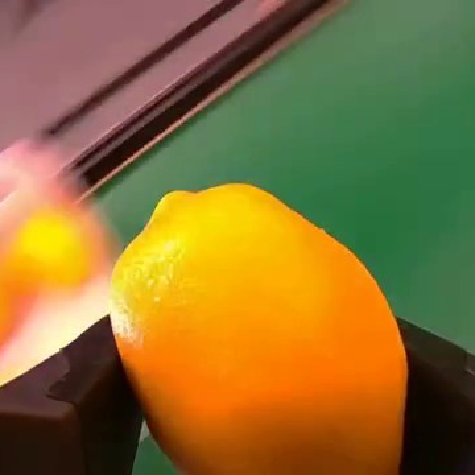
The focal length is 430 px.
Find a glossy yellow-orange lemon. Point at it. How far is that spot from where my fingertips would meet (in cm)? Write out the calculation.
Where the fingertips would meet: pixel (250, 316), depth ≈ 11.0 cm
Glossy yellow-orange lemon: pixel (259, 331), depth ≈ 6.8 cm
Ahead = object depth - fingertip depth = 6.8 - 11.0 = -4.2 cm
Right of the fingertips ≈ -0.2 cm
Down from the fingertips ≈ -0.5 cm
Distance = √(ahead² + right² + down²) = √((-4.2)² + (-0.2)² + (-0.5)²) = 4.2 cm
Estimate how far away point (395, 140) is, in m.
0.301
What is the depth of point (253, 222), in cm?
7.5
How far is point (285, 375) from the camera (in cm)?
6.6
